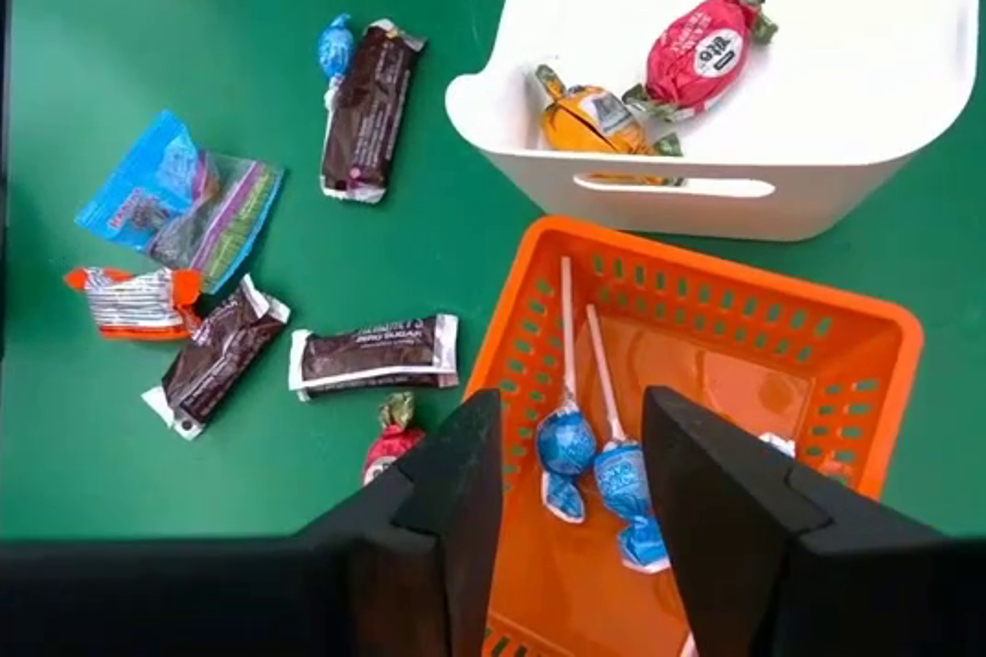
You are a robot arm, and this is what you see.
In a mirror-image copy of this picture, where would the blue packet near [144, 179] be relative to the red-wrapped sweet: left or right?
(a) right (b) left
(a) right
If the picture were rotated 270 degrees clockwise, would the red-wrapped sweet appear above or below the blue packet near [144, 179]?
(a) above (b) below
(a) above
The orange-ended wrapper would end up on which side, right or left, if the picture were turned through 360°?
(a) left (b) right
(a) left
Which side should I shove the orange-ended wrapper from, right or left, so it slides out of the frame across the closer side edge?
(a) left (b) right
(b) right
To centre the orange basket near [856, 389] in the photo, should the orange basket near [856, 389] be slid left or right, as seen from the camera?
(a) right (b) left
(b) left
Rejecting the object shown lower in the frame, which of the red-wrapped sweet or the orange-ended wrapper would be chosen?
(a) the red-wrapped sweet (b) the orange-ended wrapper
(a) the red-wrapped sweet
